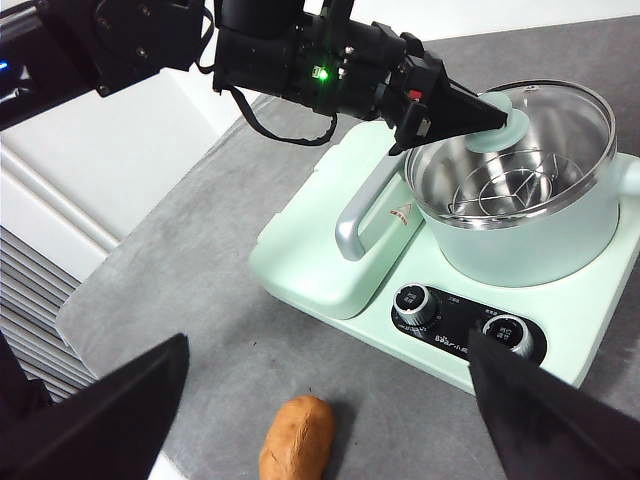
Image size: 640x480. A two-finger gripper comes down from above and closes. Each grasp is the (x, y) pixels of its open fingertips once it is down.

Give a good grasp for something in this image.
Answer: [[387, 298], [447, 321]]

